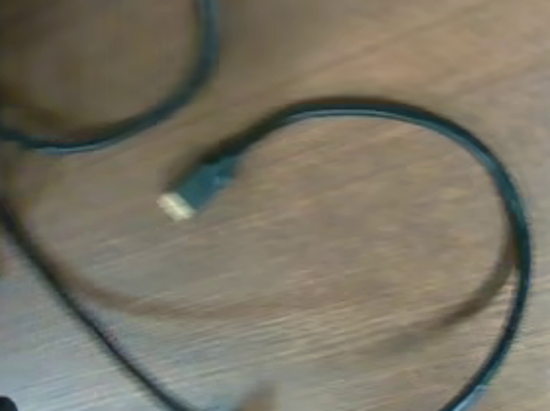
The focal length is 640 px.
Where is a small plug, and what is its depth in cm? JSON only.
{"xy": [212, 175], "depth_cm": 25.5}
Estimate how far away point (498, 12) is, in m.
0.225
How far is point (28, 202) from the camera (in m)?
0.284
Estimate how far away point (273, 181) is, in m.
0.255
